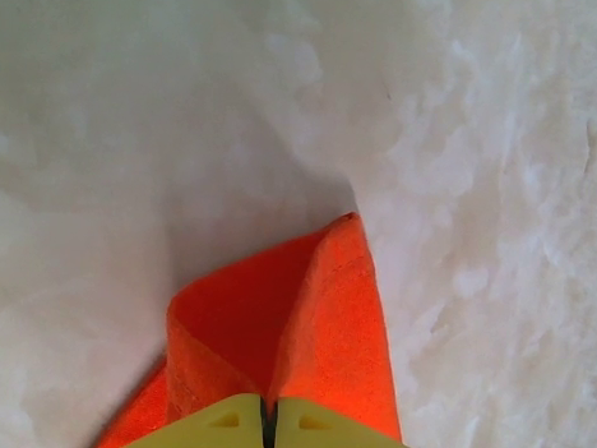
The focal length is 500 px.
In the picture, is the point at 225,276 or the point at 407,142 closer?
the point at 225,276

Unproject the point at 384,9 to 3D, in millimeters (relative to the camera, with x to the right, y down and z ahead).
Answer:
(27, -69, 165)

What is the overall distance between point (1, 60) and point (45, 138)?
1.8cm

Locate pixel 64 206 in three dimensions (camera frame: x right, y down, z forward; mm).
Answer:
(-56, -4, 117)

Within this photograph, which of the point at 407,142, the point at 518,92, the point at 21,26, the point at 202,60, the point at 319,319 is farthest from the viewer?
the point at 518,92

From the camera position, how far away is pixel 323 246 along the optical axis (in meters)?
0.162

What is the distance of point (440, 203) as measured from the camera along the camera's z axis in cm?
20.3

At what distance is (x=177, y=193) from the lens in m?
0.134

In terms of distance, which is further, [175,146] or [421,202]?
[421,202]

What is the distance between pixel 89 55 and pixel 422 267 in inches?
5.72

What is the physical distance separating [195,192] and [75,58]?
0.146 feet

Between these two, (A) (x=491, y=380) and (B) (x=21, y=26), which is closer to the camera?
(B) (x=21, y=26)

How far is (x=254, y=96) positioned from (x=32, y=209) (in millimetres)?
66

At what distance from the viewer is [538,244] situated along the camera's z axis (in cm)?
25.8

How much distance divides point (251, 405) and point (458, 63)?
0.155 meters

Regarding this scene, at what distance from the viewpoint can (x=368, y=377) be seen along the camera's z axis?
0.170 meters

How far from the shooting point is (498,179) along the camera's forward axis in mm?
224

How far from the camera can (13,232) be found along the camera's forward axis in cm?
11.1

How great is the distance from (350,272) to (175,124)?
0.249 ft

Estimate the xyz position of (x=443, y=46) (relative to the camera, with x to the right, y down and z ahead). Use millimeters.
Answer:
(52, -63, 185)

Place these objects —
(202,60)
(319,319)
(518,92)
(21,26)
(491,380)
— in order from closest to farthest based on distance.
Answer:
(21,26)
(202,60)
(319,319)
(518,92)
(491,380)

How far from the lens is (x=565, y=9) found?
8.91 inches

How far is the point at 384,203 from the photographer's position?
0.184 meters
